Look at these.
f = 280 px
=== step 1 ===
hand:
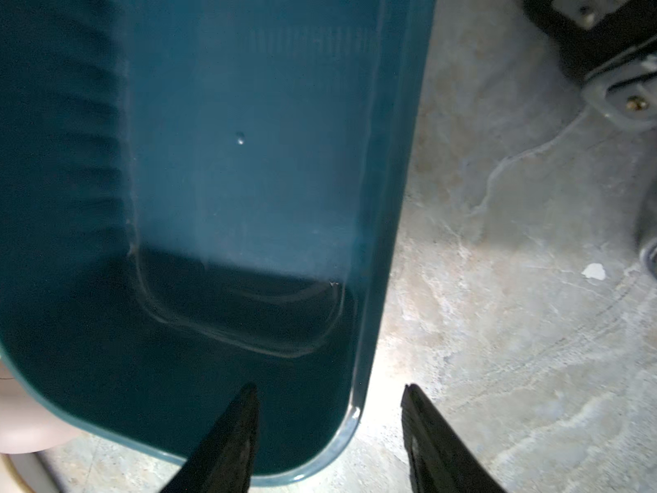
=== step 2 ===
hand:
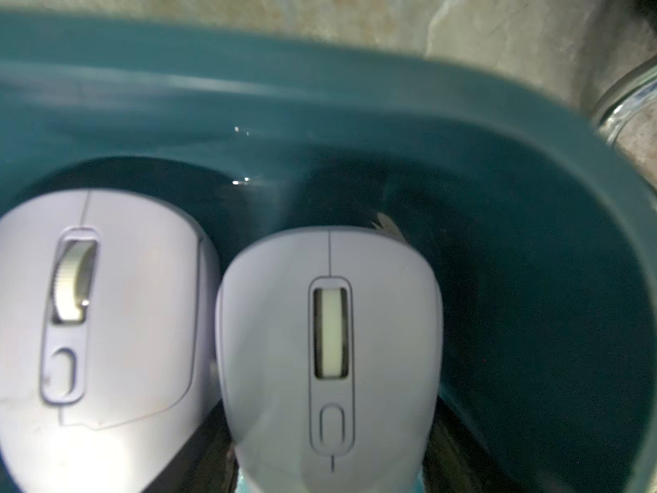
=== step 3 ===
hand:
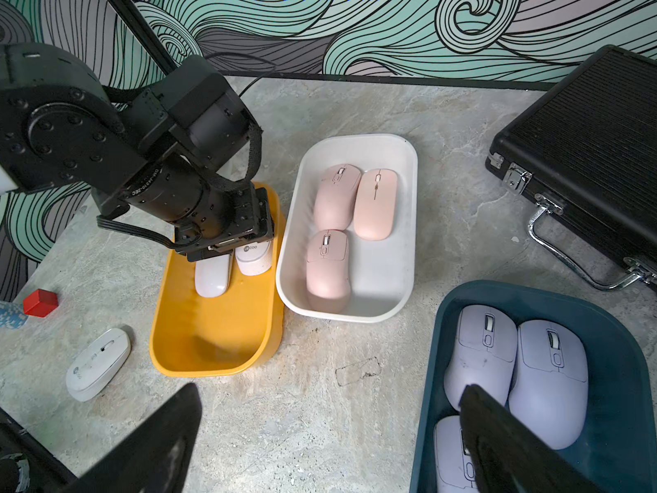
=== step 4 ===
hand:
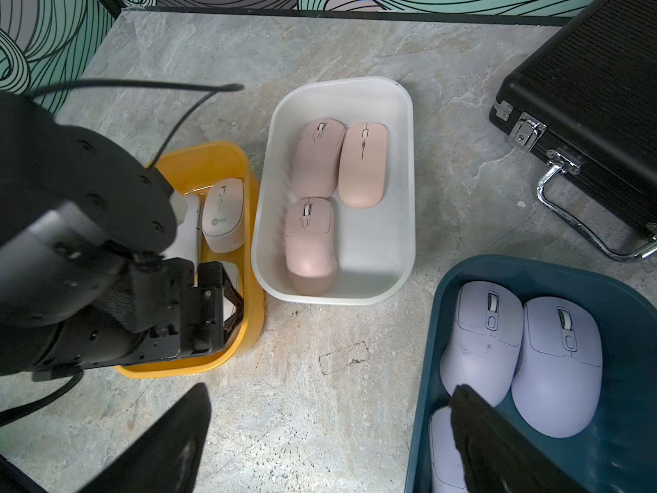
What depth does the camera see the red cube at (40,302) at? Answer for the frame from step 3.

17.7 inches

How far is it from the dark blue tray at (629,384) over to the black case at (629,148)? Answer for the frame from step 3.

9.4 inches

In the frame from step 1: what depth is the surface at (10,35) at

4.6 inches

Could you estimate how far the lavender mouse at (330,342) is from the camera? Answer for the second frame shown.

2.7 inches

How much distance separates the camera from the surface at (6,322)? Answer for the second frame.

2.4 inches

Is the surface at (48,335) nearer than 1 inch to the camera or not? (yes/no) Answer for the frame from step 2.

no

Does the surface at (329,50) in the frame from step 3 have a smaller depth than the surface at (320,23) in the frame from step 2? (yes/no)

no

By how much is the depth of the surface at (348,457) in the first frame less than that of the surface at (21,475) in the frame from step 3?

6.9 inches

